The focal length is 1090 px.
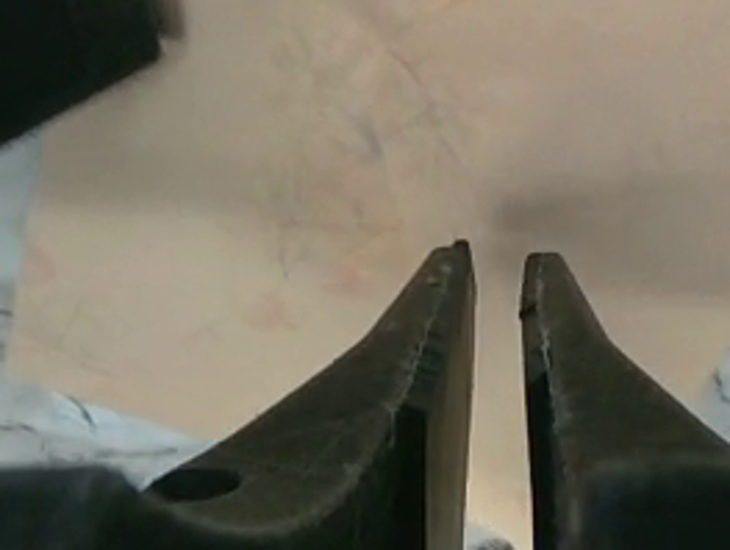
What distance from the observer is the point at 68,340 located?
20.5 centimetres

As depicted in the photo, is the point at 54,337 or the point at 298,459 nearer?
the point at 298,459

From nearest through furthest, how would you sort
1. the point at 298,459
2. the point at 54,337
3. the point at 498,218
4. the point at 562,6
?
the point at 298,459 → the point at 562,6 → the point at 498,218 → the point at 54,337

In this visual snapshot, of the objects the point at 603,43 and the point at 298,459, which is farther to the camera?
the point at 603,43

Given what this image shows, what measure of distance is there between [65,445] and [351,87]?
0.328 feet

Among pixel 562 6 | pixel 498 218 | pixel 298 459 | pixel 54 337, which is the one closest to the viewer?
pixel 298 459

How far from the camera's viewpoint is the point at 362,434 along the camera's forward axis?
0.089 meters

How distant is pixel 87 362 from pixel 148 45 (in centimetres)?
7.1

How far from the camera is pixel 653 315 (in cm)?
16.9

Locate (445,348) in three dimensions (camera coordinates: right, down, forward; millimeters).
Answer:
(9, 8, 118)

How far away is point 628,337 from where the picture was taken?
172mm

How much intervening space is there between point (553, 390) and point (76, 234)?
116 millimetres

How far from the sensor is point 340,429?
9.1 centimetres

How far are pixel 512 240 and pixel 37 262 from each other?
0.083 meters

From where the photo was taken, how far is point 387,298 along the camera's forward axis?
18.0 cm

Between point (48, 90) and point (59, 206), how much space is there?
4.2 centimetres

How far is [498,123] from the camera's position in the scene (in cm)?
15.7

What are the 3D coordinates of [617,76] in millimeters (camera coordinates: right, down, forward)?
(35, -28, 148)

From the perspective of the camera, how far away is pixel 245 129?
169 millimetres

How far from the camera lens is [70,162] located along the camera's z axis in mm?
182

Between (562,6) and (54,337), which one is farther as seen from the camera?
(54,337)

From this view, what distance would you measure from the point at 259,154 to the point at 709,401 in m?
0.083

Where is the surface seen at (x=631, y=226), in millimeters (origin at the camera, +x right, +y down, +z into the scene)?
(40, -7, 161)
